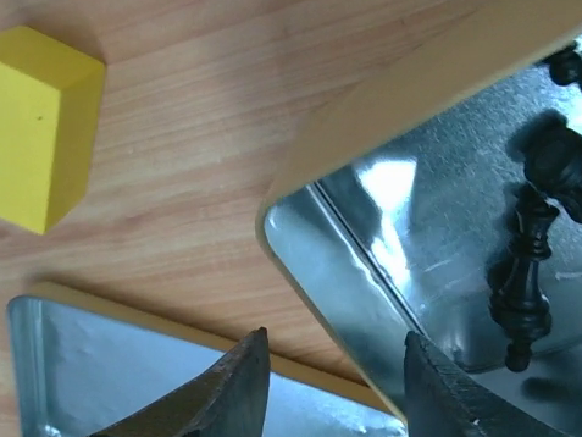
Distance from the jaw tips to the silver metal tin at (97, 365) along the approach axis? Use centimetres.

3.7 centimetres

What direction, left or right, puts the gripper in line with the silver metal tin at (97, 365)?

left

